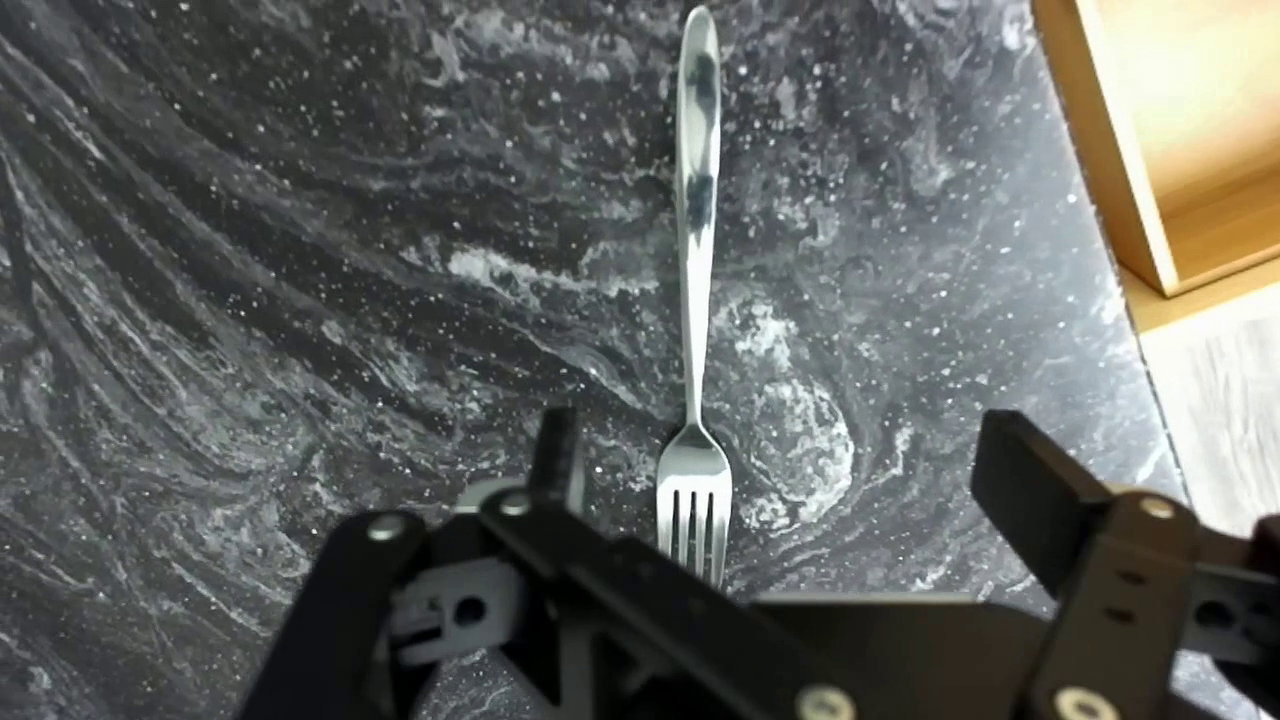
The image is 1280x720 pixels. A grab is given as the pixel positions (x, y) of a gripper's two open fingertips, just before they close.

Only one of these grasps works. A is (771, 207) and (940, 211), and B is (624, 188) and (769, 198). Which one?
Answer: B

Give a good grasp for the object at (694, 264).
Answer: [[645, 270], [745, 272]]

